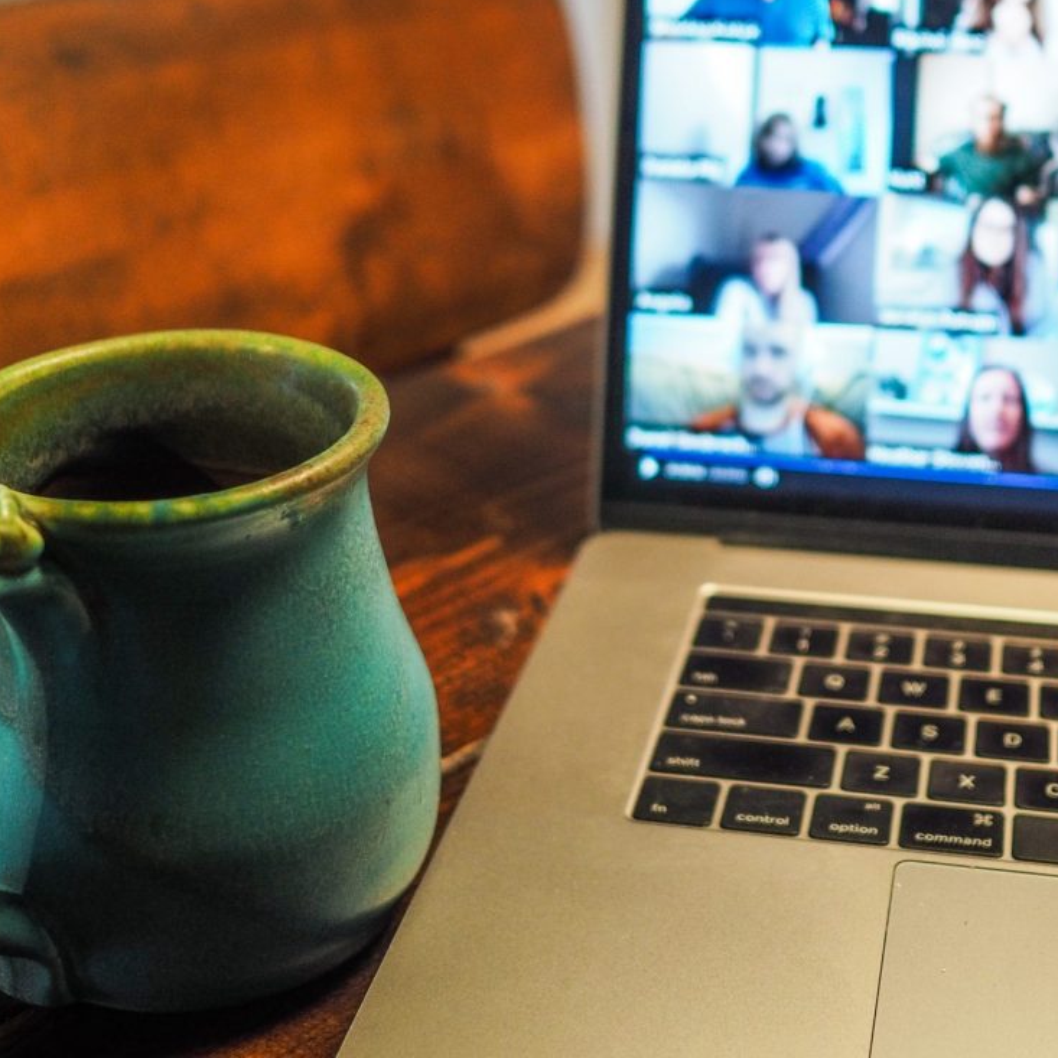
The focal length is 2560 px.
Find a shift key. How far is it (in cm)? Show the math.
Location: (744, 759)
Endpoints: (656, 752), (833, 767)
Size in pixels = √((833 - 656)² + (767 - 752)²) = 178 px
True size ≈ 3.9 cm
Depth = focal length · true size / size in pixels = 2560 · 3.9 / 178 = 56.1 cm
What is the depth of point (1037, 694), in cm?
57.4
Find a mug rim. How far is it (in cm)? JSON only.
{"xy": [175, 507], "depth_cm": 45.5}
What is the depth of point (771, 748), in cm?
55.9
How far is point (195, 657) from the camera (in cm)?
47.2
